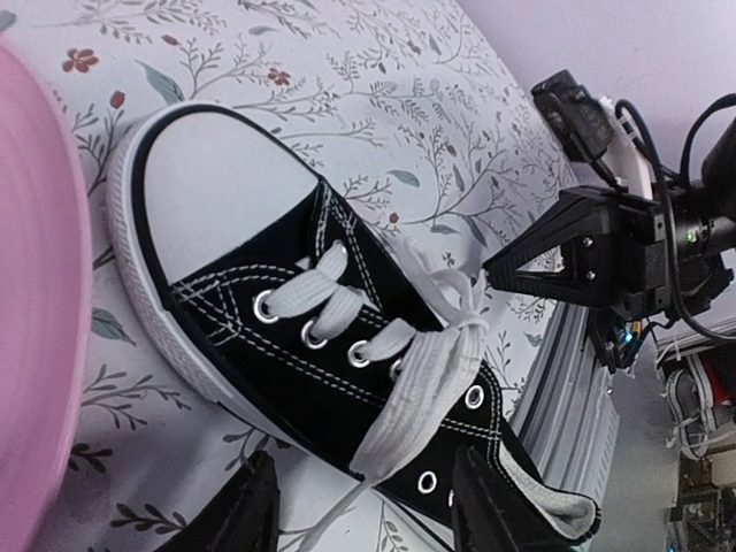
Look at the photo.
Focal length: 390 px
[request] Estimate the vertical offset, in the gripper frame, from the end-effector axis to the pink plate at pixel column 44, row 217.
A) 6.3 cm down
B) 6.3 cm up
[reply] B
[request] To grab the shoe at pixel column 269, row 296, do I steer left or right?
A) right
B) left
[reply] B
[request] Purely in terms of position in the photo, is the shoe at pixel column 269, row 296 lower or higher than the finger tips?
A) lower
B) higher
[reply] B
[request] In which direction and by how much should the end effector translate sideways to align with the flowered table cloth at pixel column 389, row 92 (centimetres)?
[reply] 1.6 cm to the right
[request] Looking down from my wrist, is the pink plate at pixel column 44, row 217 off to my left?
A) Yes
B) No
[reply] A
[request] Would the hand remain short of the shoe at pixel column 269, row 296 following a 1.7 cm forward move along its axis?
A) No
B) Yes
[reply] B
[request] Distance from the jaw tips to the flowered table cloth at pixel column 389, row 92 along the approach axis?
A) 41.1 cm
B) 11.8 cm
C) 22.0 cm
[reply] C
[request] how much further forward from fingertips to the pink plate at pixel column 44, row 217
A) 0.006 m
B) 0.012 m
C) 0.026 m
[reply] C
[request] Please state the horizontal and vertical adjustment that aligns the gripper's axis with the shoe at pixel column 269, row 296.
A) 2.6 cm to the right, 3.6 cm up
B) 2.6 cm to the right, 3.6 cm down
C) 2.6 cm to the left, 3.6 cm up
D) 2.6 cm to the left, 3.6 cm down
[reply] C
